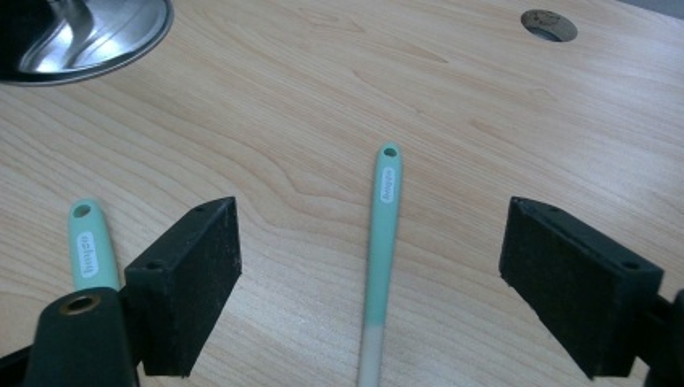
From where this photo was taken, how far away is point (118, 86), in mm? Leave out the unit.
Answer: 232
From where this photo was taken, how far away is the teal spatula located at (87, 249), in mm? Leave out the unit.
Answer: 163
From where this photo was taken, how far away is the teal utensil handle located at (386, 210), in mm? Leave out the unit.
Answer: 187
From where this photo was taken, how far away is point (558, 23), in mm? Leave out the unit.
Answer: 313
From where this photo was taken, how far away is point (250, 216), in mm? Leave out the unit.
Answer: 186
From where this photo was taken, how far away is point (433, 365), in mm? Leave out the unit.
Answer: 153
